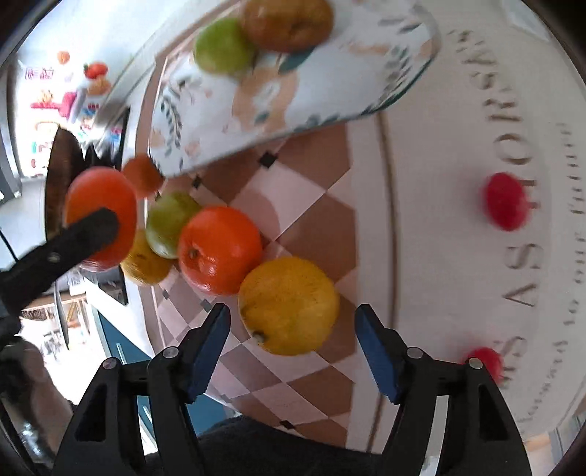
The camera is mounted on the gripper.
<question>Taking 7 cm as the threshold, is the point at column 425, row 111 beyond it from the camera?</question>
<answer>Yep.</answer>
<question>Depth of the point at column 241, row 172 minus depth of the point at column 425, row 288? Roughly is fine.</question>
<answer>6 cm.</answer>
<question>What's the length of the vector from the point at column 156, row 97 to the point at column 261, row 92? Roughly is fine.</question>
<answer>24 cm.</answer>
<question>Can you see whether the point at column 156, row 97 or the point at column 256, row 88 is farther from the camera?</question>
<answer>The point at column 156, row 97.</answer>
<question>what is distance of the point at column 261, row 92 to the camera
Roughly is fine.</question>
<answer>14 cm.</answer>
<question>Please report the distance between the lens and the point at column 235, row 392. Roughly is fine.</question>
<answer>20 cm.</answer>
